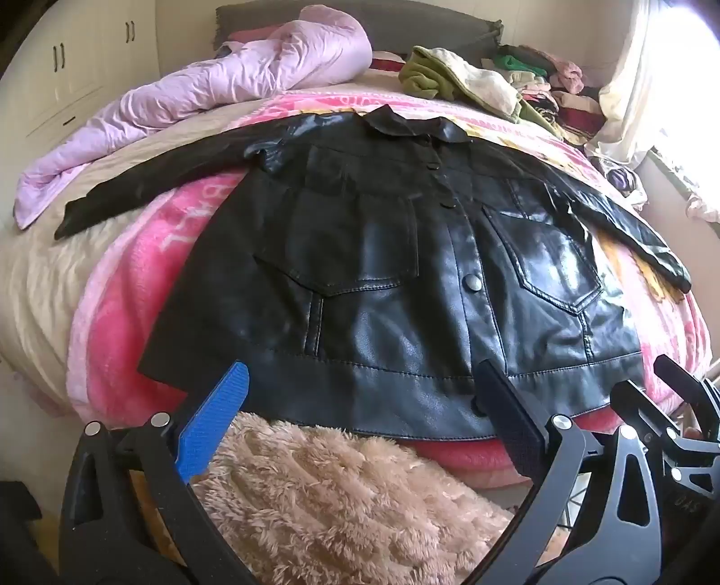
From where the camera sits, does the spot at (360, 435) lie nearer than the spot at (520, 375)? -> yes
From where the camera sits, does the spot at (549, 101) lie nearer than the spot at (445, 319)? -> no
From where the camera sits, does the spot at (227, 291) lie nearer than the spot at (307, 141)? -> yes
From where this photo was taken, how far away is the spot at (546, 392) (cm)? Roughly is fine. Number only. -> 16
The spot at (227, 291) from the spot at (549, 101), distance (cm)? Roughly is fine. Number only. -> 200
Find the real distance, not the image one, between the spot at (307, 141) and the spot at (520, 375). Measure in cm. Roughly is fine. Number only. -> 38
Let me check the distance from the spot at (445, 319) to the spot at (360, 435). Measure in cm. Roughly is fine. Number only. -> 10
